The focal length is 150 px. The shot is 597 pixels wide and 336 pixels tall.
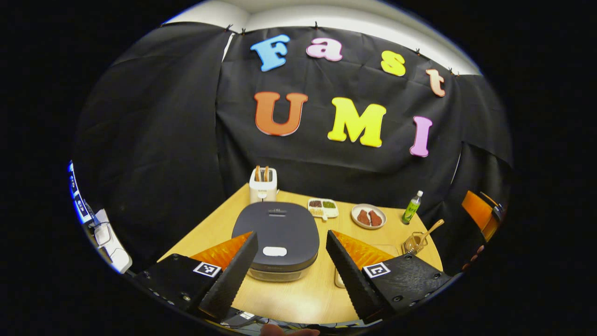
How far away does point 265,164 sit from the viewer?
0.918m

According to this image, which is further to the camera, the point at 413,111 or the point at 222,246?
the point at 413,111

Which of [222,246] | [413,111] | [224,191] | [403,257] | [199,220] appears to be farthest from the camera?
[224,191]

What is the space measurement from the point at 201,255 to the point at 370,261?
0.127m

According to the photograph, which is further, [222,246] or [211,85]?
[211,85]

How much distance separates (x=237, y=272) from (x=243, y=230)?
0.800ft

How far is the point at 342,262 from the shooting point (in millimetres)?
94

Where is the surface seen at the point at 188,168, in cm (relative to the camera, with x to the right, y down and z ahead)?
(-64.9, -1.6, 71.9)

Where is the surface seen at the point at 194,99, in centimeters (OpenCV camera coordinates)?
(-60.7, -47.5, 62.4)

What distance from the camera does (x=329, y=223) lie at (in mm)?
592

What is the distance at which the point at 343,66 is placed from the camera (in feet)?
2.115

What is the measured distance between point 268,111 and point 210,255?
88.2 centimetres

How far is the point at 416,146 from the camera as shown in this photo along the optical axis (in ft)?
2.208

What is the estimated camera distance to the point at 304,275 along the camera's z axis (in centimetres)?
31.1

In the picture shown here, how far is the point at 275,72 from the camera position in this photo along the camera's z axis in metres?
0.729

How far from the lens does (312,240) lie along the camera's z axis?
0.293 meters

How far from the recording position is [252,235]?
13.3cm

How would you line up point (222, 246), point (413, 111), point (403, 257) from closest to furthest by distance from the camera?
1. point (403, 257)
2. point (222, 246)
3. point (413, 111)

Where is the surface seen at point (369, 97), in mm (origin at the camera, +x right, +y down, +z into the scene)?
(421, -483, 691)

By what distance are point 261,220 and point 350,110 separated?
773 mm

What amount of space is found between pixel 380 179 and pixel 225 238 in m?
0.898

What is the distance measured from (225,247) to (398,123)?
973 mm

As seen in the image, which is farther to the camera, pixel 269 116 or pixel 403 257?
pixel 269 116
